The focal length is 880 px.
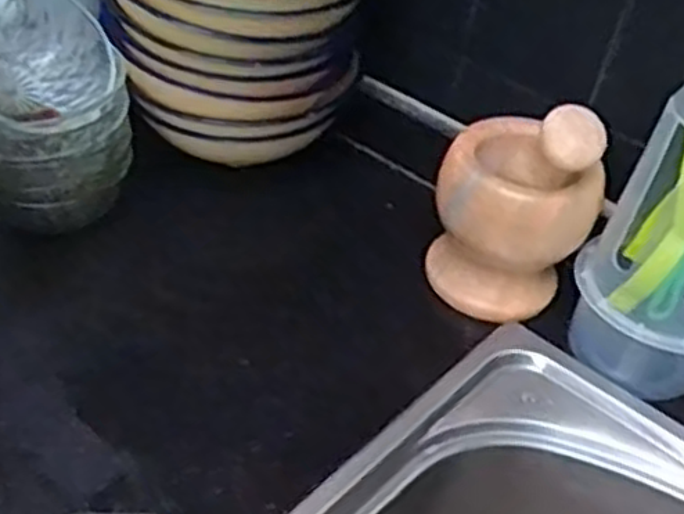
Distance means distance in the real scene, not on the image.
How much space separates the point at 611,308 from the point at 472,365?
9.3 cm

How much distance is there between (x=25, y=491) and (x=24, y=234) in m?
0.212

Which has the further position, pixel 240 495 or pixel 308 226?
pixel 308 226

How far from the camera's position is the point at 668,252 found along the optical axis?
539 millimetres

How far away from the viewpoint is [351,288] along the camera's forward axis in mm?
659

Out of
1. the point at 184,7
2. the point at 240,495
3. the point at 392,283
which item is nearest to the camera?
the point at 240,495

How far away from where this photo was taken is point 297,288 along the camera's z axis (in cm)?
65.8

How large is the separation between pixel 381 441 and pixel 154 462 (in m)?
0.136

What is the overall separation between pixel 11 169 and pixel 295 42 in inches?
8.14

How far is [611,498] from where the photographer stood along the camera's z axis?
569 mm

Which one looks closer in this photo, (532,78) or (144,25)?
(144,25)

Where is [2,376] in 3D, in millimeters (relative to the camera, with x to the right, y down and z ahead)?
(-216, 75, 543)

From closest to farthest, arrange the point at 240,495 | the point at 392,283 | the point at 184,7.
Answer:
the point at 240,495 < the point at 184,7 < the point at 392,283

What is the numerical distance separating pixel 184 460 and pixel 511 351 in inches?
8.94

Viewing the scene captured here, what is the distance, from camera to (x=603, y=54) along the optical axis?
24.73 inches

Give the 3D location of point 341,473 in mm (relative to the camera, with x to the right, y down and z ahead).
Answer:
(0, 125, 505)

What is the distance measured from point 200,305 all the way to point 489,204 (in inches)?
8.35

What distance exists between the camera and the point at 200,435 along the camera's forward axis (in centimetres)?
52.6

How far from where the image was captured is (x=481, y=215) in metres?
0.570

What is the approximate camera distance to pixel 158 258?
0.651 metres

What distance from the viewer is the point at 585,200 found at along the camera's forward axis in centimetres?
56.7

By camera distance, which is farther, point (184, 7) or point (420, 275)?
point (420, 275)

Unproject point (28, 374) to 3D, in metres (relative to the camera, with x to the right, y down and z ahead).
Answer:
(-0.201, 0.075, 0.548)
